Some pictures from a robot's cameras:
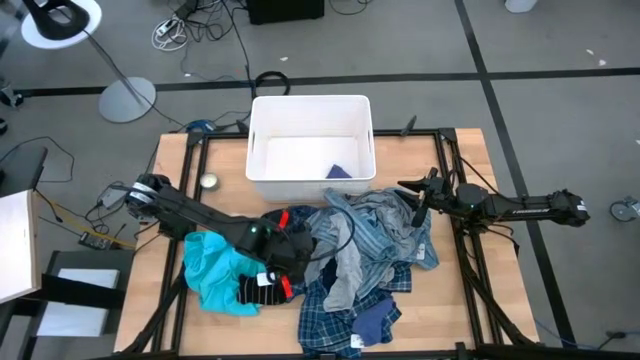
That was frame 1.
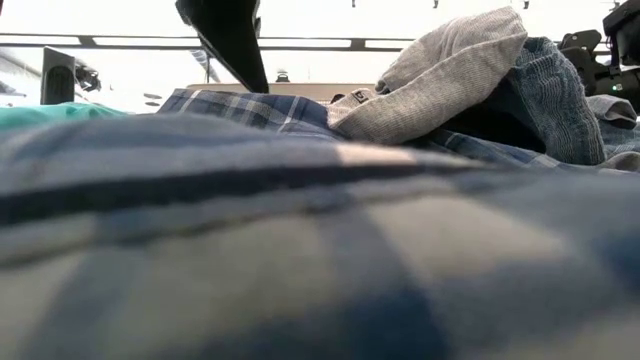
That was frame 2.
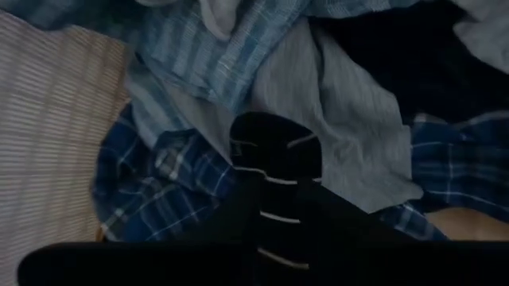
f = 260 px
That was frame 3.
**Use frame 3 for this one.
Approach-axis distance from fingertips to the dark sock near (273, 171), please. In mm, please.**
Close to 10 millimeters.

